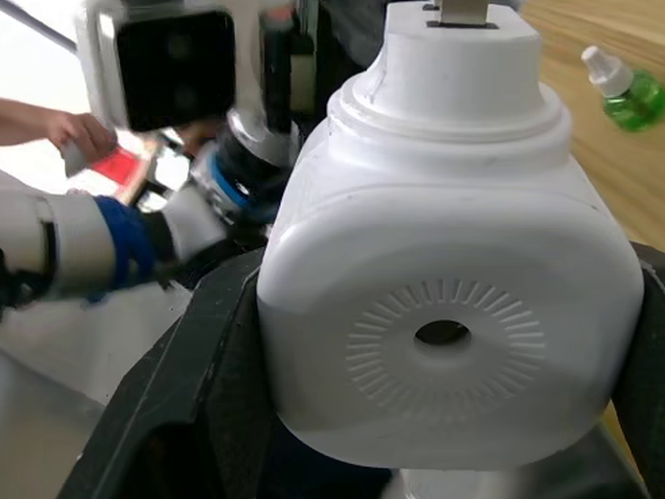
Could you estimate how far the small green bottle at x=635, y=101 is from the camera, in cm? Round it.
41 centimeters or so.
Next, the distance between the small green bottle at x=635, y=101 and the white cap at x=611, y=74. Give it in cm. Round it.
The distance is about 3 centimeters.
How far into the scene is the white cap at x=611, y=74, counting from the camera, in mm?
That's 406 millimeters.
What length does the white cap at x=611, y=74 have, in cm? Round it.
Estimated 5 centimeters.
